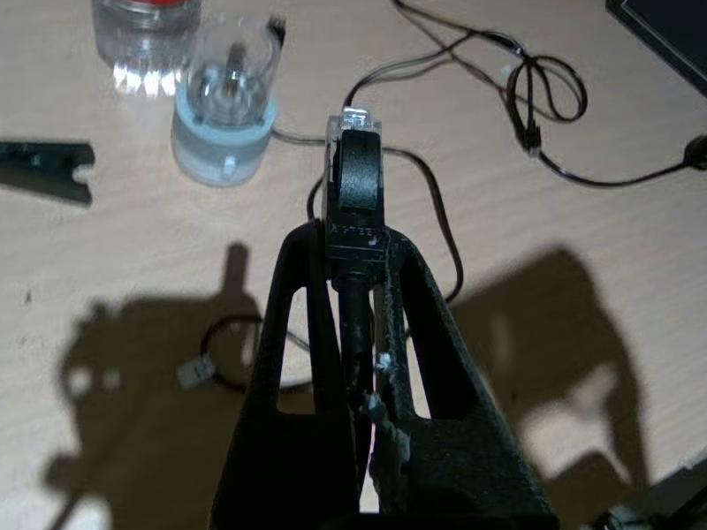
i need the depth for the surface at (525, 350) 37.1 centimetres
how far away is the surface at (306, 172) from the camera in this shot 38.5 centimetres
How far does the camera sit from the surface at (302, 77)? 43.7 centimetres
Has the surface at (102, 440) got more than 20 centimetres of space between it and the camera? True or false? true
